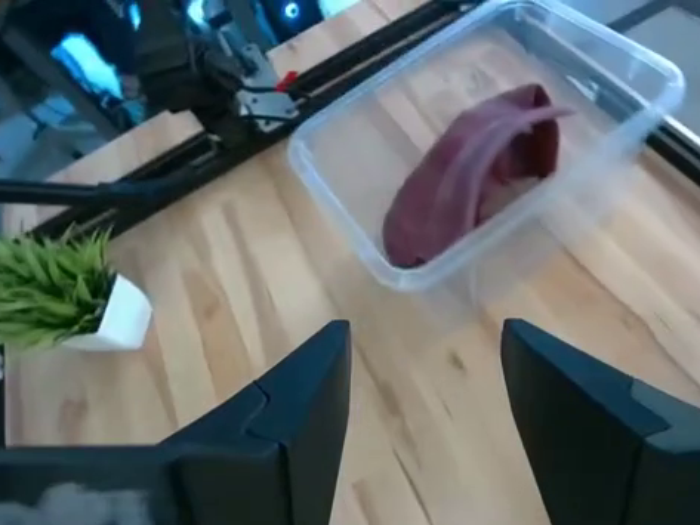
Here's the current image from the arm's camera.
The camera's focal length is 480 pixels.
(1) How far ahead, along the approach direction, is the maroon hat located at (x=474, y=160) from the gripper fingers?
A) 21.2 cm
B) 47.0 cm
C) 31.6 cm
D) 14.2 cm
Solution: C) 31.6 cm
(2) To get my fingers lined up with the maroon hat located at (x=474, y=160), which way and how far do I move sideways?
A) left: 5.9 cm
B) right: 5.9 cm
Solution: B) right: 5.9 cm
